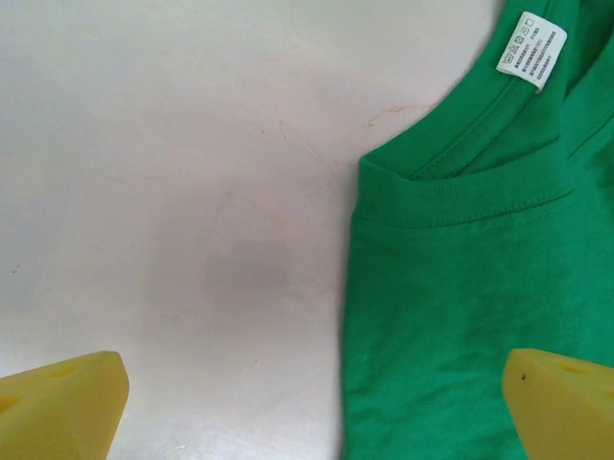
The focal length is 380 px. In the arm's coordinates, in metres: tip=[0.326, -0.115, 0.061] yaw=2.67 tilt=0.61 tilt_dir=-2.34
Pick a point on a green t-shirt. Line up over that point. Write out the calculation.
Green t-shirt: pixel (483, 241)
Going straight down, the gripper lands at: (288, 341)
Gap right in the picture ≈ 0.079 m
Gap up in the picture ≈ 0.036 m
Picture right, in the arm's axes = (cos(yaw), sin(yaw)) = (cos(2.67), sin(2.67)) = (-0.891, 0.454)
Picture up, in the arm's axes = (-sin(yaw), cos(yaw)) = (-0.454, -0.891)
Move = gap right × picture right + gap up × picture up = 0.079 × (-0.891, 0.454) + 0.036 × (-0.454, -0.891) = (-0.087, 0.004) m
New position = tip + move = (0.326, -0.115) + (-0.087, 0.004) = (0.239, -0.111) m
Length of the move = √((-0.087)² + 0.004²) = 0.087 m
Already lined up (within 0.02 m)? 0.087 ≥ 0.02, so no
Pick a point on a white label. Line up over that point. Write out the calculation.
White label: pixel (535, 43)
Going straight down, the gripper lands at: (288, 341)
Gap right in the picture ≈ 0.110 m
Gap up in the picture ≈ 0.123 m
Picture right, in the arm's axes = (cos(yaw), sin(yaw)) = (cos(2.67), sin(2.67)) = (-0.891, 0.454)
Picture up, in the arm's axes = (-sin(yaw), cos(yaw)) = (-0.454, -0.891)
Move = gap right × picture right + gap up × picture up = 0.110 × (-0.891, 0.454) + 0.123 × (-0.454, -0.891) = (-0.154, -0.060) m
New position = tip + move = (0.326, -0.115) + (-0.154, -0.060) = (0.172, -0.175) m
Length of the move = √((-0.154)² + (-0.060)²) = 0.165 m
Already lined up (within 0.02 m)? 0.165 ≥ 0.02, so no
